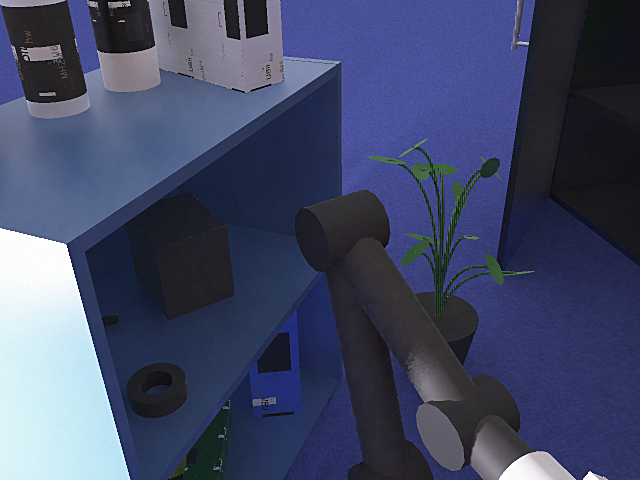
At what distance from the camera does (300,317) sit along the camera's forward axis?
0.944 m

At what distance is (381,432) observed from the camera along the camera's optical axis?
611 mm

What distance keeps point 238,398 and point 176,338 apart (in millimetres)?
297

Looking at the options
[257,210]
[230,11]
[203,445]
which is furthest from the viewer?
[257,210]

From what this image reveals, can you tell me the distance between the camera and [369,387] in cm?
59.8

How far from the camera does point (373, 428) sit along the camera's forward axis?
0.611m

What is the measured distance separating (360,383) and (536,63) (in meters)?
0.700

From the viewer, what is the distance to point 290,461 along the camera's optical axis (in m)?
0.841

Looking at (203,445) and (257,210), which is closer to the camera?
(203,445)

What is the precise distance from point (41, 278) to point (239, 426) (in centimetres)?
56.1

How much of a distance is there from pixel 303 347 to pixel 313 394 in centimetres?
7.5

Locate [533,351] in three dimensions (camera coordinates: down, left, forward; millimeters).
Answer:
(191, -366, 1043)

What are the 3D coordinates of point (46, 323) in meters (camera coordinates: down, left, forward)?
(0.058, 0.190, 0.422)

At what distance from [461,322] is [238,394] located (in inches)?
14.33

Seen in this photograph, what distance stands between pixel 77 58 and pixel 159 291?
0.268 m

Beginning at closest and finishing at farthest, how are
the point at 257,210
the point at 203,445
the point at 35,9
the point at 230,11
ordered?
the point at 35,9 → the point at 230,11 → the point at 203,445 → the point at 257,210

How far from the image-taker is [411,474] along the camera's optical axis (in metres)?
0.630

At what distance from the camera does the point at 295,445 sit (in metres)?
0.865

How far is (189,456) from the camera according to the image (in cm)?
80.1

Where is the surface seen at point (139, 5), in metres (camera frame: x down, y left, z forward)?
(-0.236, 0.182, 0.612)

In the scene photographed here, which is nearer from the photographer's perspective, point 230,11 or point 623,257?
point 230,11

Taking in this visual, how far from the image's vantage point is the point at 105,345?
42.4 cm

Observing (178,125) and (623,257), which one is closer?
(178,125)
